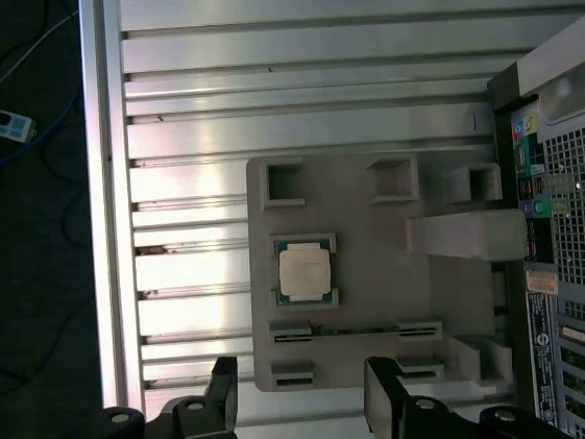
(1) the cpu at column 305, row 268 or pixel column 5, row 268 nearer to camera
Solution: the cpu at column 305, row 268
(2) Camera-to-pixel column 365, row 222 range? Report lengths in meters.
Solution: 0.371 m
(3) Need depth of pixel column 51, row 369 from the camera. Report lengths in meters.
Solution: 1.140 m
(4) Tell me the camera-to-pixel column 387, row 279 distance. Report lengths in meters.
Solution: 0.371 m
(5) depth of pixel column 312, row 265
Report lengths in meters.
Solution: 0.352 m
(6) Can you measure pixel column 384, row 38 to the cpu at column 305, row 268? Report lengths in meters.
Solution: 0.226 m
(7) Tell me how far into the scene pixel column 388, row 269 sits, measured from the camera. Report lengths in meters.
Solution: 0.371 m
